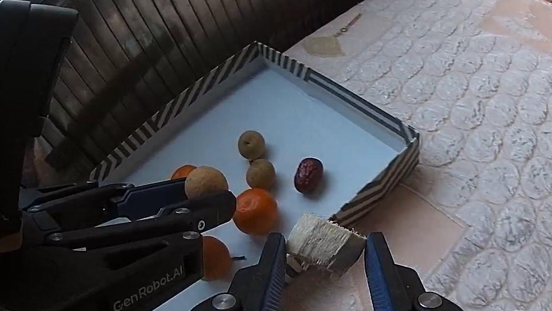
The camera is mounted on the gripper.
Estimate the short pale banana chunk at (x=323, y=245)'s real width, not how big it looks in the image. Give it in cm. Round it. Maybe 2 cm.
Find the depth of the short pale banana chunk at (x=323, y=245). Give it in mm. Approximately 113 mm.
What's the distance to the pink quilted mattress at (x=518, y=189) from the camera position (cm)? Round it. Maybe 20 cm.
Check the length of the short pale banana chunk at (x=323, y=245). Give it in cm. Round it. About 3 cm, I think.
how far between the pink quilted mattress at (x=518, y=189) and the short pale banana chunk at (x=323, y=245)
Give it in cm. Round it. About 17 cm.
